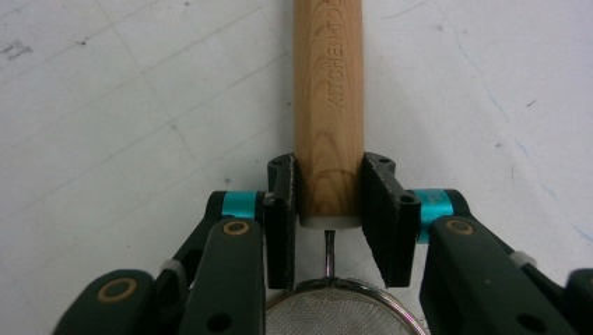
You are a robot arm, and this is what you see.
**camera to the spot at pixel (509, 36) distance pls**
~11.8 centimetres

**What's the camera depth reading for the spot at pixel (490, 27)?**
~11.7 centimetres

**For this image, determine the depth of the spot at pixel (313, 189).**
~8.6 centimetres

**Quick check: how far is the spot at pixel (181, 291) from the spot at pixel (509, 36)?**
~14.3 centimetres

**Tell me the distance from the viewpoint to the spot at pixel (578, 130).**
~11.9 centimetres

